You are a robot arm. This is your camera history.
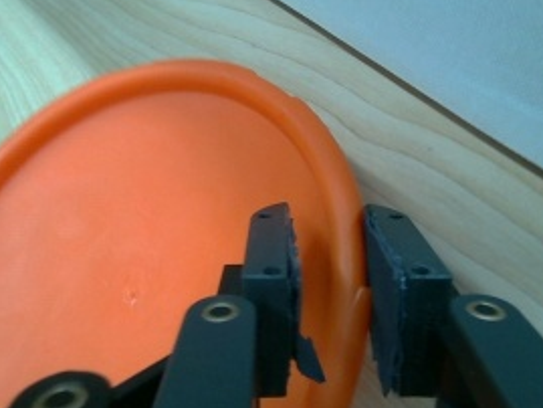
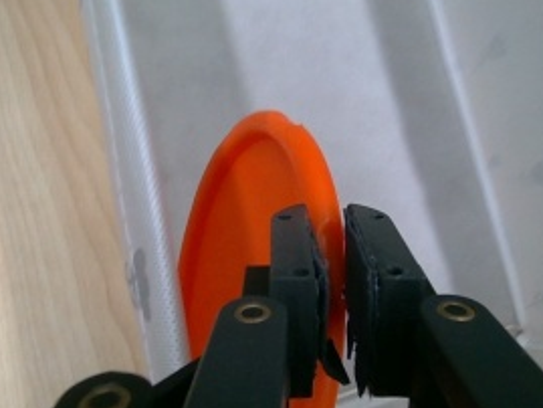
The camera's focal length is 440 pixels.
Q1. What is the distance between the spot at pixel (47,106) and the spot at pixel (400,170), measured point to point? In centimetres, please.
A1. I'd say 25.6 cm.

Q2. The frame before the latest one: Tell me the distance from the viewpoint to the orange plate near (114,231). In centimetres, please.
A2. About 14.4 cm.

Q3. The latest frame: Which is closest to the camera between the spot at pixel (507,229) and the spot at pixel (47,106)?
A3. The spot at pixel (47,106) is in front.

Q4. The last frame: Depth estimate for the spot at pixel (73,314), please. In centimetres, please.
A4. Its depth is about 27.1 cm.

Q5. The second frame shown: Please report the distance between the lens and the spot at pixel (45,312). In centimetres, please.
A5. Somewhere near 26.8 cm.

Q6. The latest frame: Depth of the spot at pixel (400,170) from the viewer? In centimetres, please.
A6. Close to 34.2 cm.

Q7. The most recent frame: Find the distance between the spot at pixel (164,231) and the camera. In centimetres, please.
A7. Depth: 10.2 cm.

